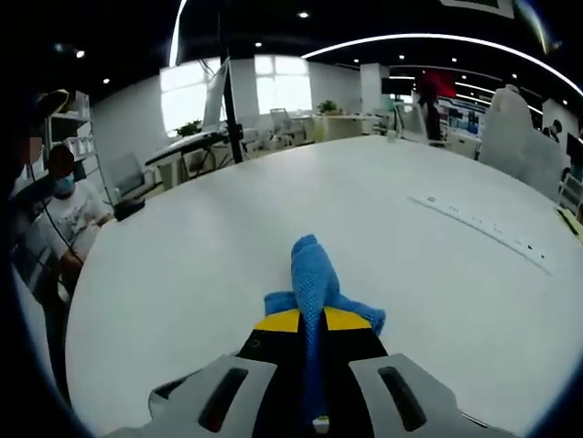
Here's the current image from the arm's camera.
Q: Compute the depth of the spot at x=375, y=169 in camera coordinates. I need it in millimeters. A rough figure will do.
A: 392 mm.
Q: Please tell me the depth of the spot at x=414, y=278 as seen from the camera. I need it in millimeters. A rough figure will do.
A: 140 mm.
Q: What distance separates the spot at x=457, y=208 from the camera? I need it in millimeters. A rough figure will do.
A: 222 mm.
Q: How far do you reckon the spot at x=378, y=142 is from the spot at x=254, y=88? I need it in millimeters. A rough figure will do.
A: 4594 mm.
Q: Who's farther from the camera here, the spot at x=454, y=143 or the spot at x=378, y=142?
A: The spot at x=454, y=143.
Q: What's the distance to the spot at x=254, y=88 from the camera position? I need it in millimeters. A rough figure will do.
A: 3957 mm.
Q: Find out if the spot at x=396, y=363 is farther than 100 mm from the camera
A: No.
